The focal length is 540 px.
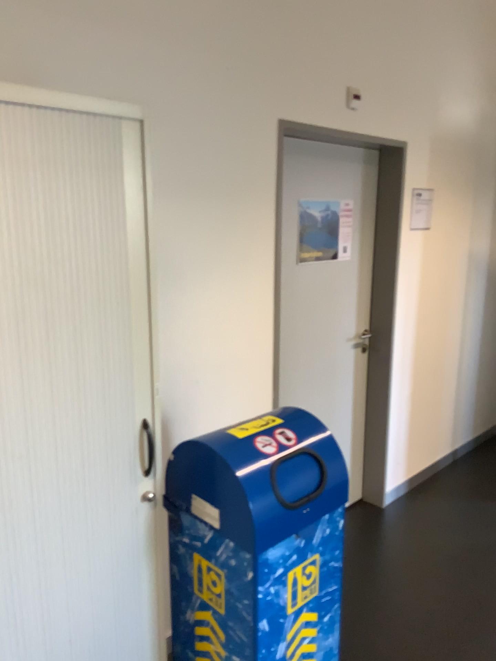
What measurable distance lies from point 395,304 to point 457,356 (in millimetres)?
892

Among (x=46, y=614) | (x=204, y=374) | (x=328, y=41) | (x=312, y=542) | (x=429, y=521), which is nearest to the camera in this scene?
(x=46, y=614)

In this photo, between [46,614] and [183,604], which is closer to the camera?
[46,614]

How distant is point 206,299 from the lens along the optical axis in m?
2.00

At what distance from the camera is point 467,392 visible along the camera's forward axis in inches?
148

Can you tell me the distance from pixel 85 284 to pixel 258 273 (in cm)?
110

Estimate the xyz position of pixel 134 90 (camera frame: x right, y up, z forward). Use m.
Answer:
(-0.34, 0.71, 1.65)

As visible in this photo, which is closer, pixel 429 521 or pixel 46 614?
pixel 46 614

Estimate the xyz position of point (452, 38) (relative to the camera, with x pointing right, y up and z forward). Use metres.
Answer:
(1.12, 1.56, 2.97)

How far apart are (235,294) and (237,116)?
0.65 m

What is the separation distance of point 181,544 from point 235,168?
1294mm

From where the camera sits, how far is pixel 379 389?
122 inches

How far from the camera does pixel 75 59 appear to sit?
1.51 metres

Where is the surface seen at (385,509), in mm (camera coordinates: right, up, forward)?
(796, -1070, 3131)

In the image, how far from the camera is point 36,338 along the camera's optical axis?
3.67 feet

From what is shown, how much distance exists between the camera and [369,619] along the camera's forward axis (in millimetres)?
2244

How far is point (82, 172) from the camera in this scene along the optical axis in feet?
3.72

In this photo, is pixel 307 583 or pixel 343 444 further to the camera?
pixel 343 444

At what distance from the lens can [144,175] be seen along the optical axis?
1.72 metres

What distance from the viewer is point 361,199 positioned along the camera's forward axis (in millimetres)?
2846

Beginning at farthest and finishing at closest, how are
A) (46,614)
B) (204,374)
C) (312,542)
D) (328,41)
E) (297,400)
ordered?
(297,400)
(328,41)
(204,374)
(312,542)
(46,614)

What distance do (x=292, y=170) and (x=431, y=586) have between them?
6.45 ft

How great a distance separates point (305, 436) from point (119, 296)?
2.13 ft
